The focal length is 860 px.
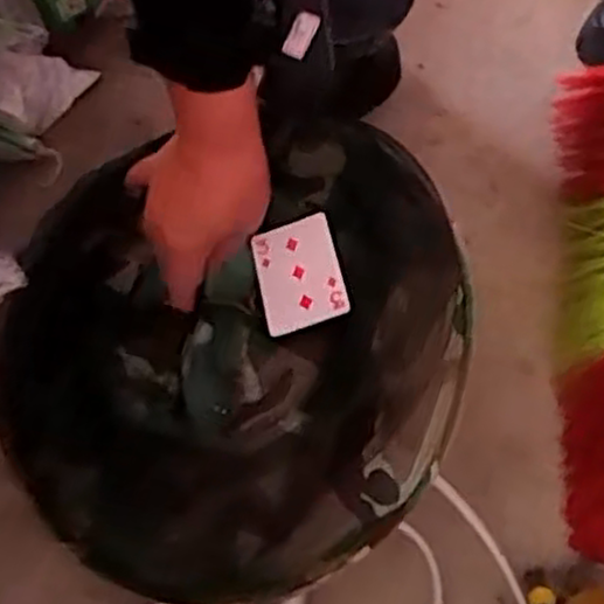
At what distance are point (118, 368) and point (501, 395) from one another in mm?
300

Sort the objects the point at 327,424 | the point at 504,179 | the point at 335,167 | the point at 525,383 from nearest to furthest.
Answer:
1. the point at 327,424
2. the point at 335,167
3. the point at 525,383
4. the point at 504,179

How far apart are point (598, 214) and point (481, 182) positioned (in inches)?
4.45

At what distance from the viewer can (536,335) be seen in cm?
70.5

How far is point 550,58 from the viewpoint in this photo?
2.728ft

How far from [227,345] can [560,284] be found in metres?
0.302

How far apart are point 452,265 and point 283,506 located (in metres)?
0.188

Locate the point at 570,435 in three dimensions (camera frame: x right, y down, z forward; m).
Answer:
(0.212, 0.104, 0.673)

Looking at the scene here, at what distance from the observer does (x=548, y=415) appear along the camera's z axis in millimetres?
681

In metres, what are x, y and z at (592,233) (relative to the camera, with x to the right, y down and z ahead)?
(0.236, -0.056, 0.683)

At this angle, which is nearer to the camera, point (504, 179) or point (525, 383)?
point (525, 383)

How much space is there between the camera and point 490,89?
80.2 centimetres

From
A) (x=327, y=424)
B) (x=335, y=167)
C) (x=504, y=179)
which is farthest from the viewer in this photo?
(x=504, y=179)

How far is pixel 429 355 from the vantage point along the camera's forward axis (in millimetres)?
550

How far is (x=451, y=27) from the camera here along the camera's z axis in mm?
835

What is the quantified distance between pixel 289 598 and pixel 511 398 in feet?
0.807

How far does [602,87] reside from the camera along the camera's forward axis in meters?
0.720

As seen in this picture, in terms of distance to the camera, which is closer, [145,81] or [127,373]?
[127,373]

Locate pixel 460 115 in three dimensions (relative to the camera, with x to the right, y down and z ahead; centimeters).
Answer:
(15.0, -17.7, 79.4)

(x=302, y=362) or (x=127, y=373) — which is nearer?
(x=302, y=362)

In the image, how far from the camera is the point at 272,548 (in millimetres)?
559

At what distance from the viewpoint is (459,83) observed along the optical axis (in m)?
0.809

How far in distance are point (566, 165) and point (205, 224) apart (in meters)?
0.355
